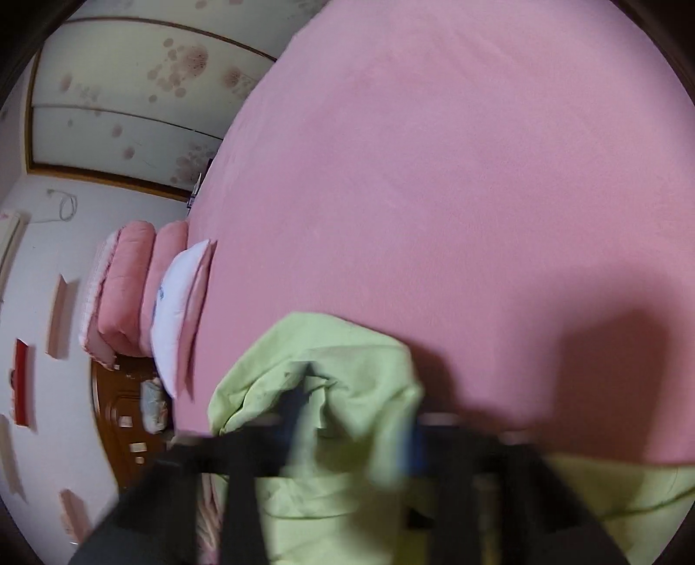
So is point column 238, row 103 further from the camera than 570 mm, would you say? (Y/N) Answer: Y
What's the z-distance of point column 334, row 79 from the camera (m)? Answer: Roughly 0.252 m from the viewpoint.
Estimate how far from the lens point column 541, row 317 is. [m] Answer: The depth is 0.085 m.
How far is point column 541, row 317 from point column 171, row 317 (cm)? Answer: They're about 71.7 cm apart.
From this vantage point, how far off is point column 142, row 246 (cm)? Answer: It's 98.4 cm away.
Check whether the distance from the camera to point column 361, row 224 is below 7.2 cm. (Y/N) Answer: N
